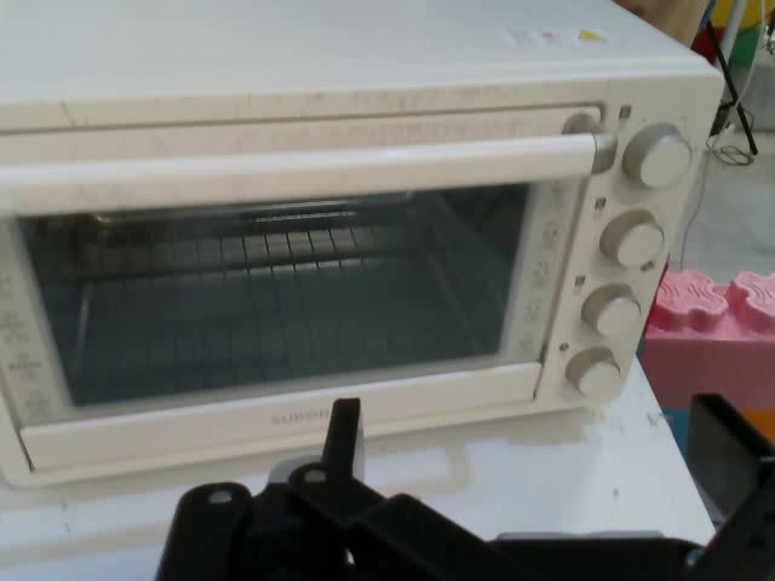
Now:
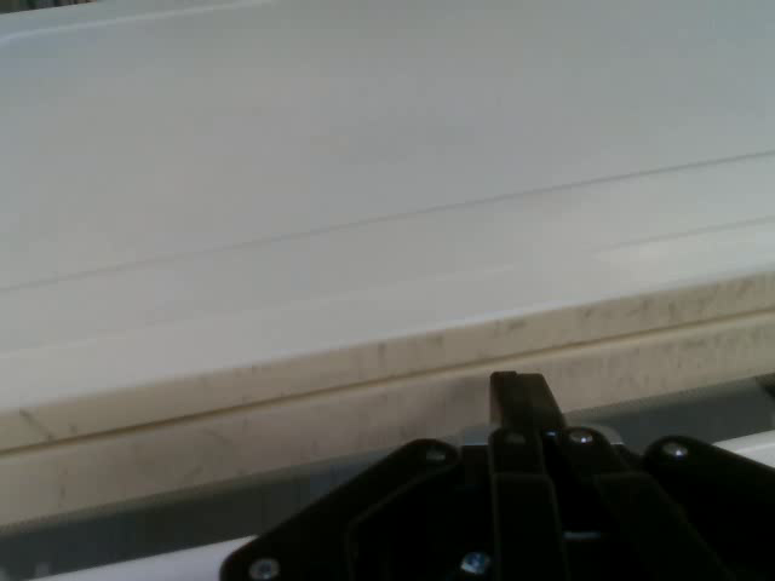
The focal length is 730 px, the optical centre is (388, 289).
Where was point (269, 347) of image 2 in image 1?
[191, 92]
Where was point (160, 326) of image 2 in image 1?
[133, 82]
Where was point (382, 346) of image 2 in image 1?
[249, 97]
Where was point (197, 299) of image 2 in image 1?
[154, 76]
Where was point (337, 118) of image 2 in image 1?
[242, 23]
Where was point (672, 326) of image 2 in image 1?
[401, 113]
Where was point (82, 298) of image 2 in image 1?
[91, 72]
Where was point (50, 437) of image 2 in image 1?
[73, 123]
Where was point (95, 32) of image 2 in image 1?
out of view
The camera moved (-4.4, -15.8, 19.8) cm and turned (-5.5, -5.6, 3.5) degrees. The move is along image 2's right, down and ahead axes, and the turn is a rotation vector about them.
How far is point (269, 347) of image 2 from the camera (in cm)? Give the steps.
In image 1: (191, 92)
Lens distortion: small
With the camera's turn undone = (191, 92) rotated by (5.5, 5.6, -3.5) degrees = (247, 30)
Shift in y = 30 - 347 = -317 px
Pixels from centre = 30 - 289 = -259 px
Depth = (focal length * move down - pixels from centre * move ahead) / shift = (730 * (-15.8) - (-259) * 19.8) / (-317) = (-11534 - (-5128.2)) / (-317) = -6405.8 / (-317) = 20.2 cm
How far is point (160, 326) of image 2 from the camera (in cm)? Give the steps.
In image 1: (133, 82)
Lens distortion: small
With the camera's turn undone = (133, 82) rotated by (5.5, 5.6, -3.5) degrees = (190, 26)
Shift in y = 26 - 326 = -300 px
Pixels from centre = 26 - 289 = -263 px
Depth = (focal length * move down - pixels from centre * move ahead) / shift = (730 * (-15.8) - (-263) * 19.8) / (-300) = (-11534 - (-5207.4)) / (-300) = -6326.6 / (-300) = 21.1 cm
